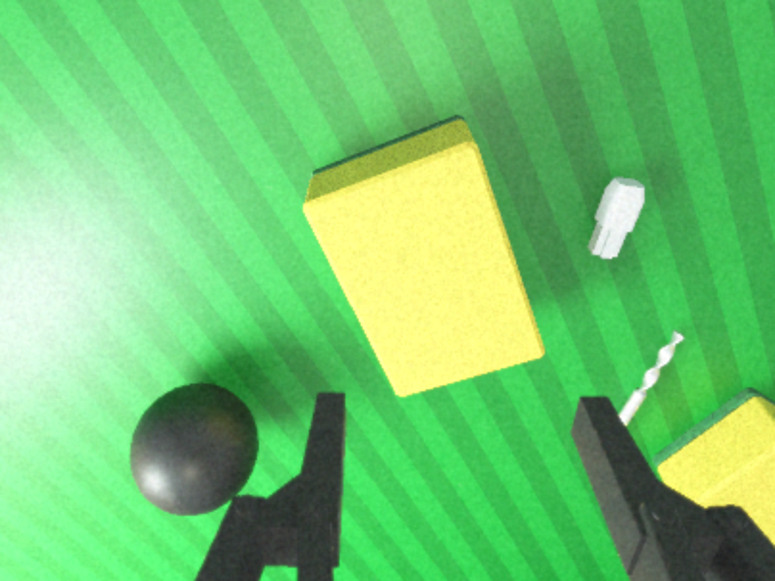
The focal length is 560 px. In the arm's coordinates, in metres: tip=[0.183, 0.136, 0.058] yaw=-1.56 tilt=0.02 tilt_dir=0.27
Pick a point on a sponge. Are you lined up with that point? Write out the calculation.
Sponge: pixel (424, 257)
Where the gripper would land: (431, 254)
Error right in the image: about -0.003 m
Error up in the image: about -0.002 m
Image right, in the arm's axes = (cos(yaw), sin(yaw)) = (cos(-1.56), sin(-1.56)) = (0.011, -1.000)
Image up, in the arm's axes = (-sin(yaw), cos(yaw)) = (1.000, 0.011)
Move = error right * image right + error up * image up = -0.003 * (0.011, -1.000) + (-0.002) * (1.000, 0.011) = (-0.002, 0.003) m
New position = tip + move = (0.183, 0.136) + (-0.002, 0.003) = (0.181, 0.139) m
Distance to move = sqrt((-0.002)^2 + 0.003^2) = 0.004 m
Lined up (within 0.02 m)? 0.004 < 0.02, so yes
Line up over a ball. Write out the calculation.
Ball: pixel (194, 449)
Where the gripper would land: (431, 254)
Error right in the image: about -0.110 m
Error up in the image: about -0.100 m
Image right, in the arm's axes = (cos(yaw), sin(yaw)) = (cos(-1.56), sin(-1.56)) = (0.011, -1.000)
Image up, in the arm's axes = (-sin(yaw), cos(yaw)) = (1.000, 0.011)
Move = error right * image right + error up * image up = -0.110 * (0.011, -1.000) + (-0.100) * (1.000, 0.011) = (-0.101, 0.109) m
New position = tip + move = (0.183, 0.136) + (-0.101, 0.109) = (0.082, 0.245) m
Distance to move = sqrt((-0.101)^2 + 0.109^2) = 0.149 m
Lined up before the move (within 0.02 m)? 0.149 >= 0.02, so no
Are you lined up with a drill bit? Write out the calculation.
Drill bit: pixel (649, 378)
Where the gripper would land: (431, 254)
Error right in the image: about 0.126 m
Error up in the image: about -0.097 m
Image right, in the arm's axes = (cos(yaw), sin(yaw)) = (cos(-1.56), sin(-1.56)) = (0.011, -1.000)
Image up, in the arm's axes = (-sin(yaw), cos(yaw)) = (1.000, 0.011)
Move = error right * image right + error up * image up = 0.126 * (0.011, -1.000) + (-0.097) * (1.000, 0.011) = (-0.096, -0.127) m
New position = tip + move = (0.183, 0.136) + (-0.096, -0.127) = (0.087, 0.009) m
Distance to move = sqrt((-0.096)^2 + (-0.127)^2) = 0.159 m
Lined up (within 0.02 m)? 0.159 >= 0.02, so no
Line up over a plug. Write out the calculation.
Plug: pixel (616, 215)
Where the gripper would land: (431, 254)
Error right in the image: about 0.084 m
Error up in the image: about 0.006 m
Image right, in the arm's axes = (cos(yaw), sin(yaw)) = (cos(-1.56), sin(-1.56)) = (0.011, -1.000)
Image up, in the arm's axes = (-sin(yaw), cos(yaw)) = (1.000, 0.011)
Move = error right * image right + error up * image up = 0.084 * (0.011, -1.000) + 0.006 * (1.000, 0.011) = (0.007, -0.084) m
New position = tip + move = (0.183, 0.136) + (0.007, -0.084) = (0.190, 0.052) m
Distance to move = sqrt(0.007^2 + (-0.084)^2) = 0.084 m
Lined up before the move (within 0.02 m)? 0.084 >= 0.02, so no
